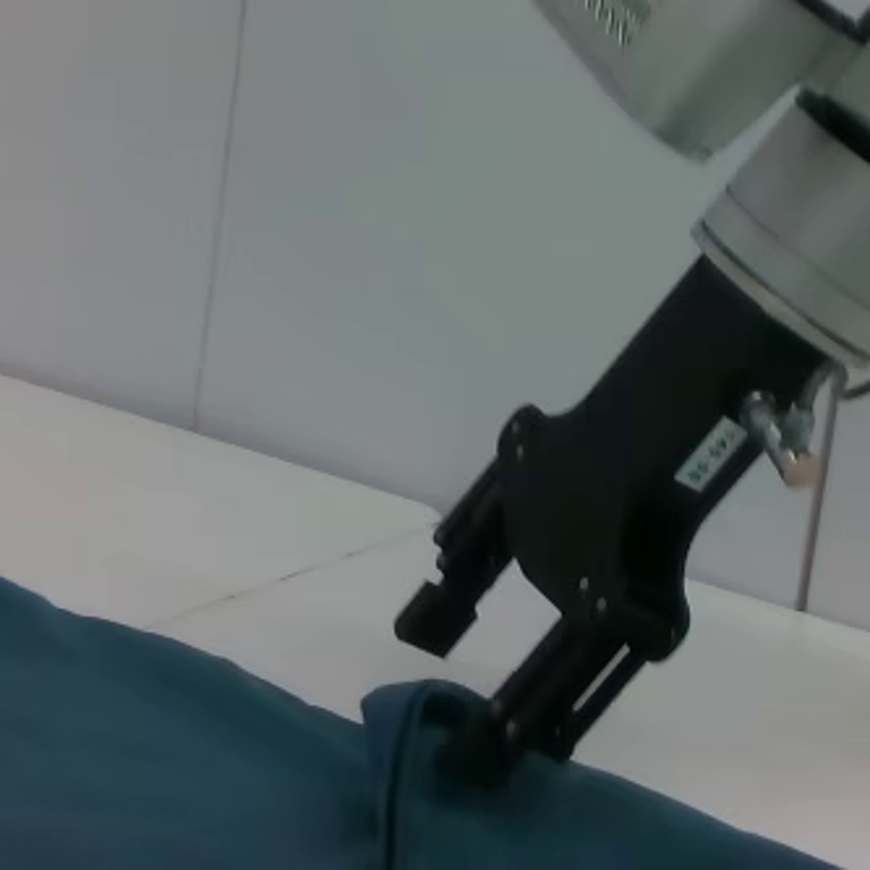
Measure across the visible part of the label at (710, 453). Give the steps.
Real size ~ 2.4 cm
Endpoints: (684, 484), (738, 423)
Size in the image = sqrt((738 - 684)**2 + (484 - 423)**2) = 81 px
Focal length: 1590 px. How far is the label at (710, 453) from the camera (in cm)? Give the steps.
Distance = focal length * real size / size in the image = 1590 * 2.4 / 81 = 47.1 cm
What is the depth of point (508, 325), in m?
0.887
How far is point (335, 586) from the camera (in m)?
0.733
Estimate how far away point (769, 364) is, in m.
0.443
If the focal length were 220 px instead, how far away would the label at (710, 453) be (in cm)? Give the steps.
Distance = focal length * real size / size in the image = 220 * 2.4 / 81 = 6.5 cm
